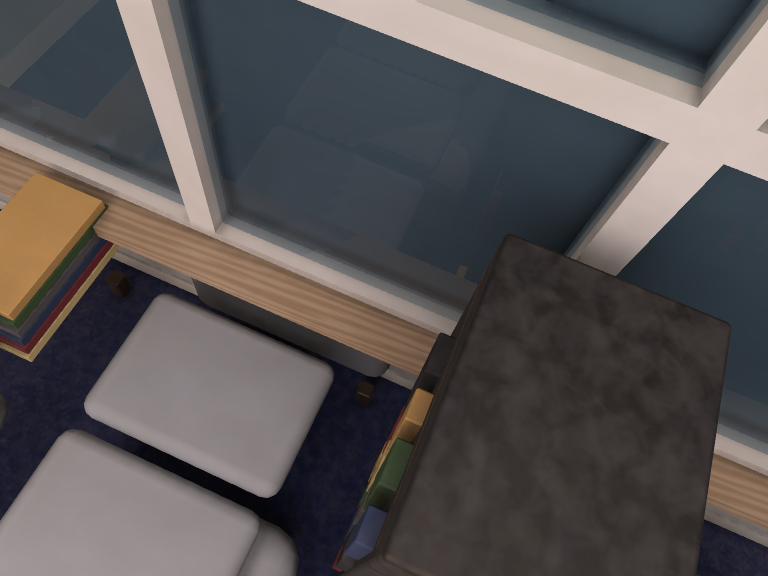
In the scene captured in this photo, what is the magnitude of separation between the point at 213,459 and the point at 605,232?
1.184 meters

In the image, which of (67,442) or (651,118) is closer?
(651,118)

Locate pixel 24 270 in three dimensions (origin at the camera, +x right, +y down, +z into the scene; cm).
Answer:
(-95.0, -4.6, 156.8)

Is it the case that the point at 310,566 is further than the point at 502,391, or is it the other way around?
the point at 310,566

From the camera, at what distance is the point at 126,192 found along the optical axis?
67.74 inches

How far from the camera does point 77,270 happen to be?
1712mm

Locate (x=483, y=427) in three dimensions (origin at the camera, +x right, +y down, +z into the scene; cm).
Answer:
(12.8, 18.0, 76.4)

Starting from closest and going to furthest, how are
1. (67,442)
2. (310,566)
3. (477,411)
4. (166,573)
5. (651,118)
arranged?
(477,411)
(651,118)
(166,573)
(67,442)
(310,566)

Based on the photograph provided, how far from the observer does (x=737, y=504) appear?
1.533 metres

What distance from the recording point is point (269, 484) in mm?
1620

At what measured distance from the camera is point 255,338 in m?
1.801

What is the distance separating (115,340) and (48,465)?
2.751 feet

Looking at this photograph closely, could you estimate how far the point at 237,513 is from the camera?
157.8 cm

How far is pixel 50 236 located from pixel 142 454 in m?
0.932

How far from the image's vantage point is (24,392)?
2.228 meters

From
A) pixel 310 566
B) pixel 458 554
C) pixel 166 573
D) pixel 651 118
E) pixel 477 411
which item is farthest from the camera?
pixel 310 566

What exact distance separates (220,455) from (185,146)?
831 mm

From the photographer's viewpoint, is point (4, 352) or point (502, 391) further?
point (4, 352)

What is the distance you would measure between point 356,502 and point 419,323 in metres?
0.889

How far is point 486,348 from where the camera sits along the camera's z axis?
81.4 cm

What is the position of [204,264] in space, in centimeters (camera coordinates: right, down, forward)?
(-50.9, -6.7, 168.2)

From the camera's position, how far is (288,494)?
2.164m

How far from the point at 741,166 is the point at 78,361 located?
89.91 inches
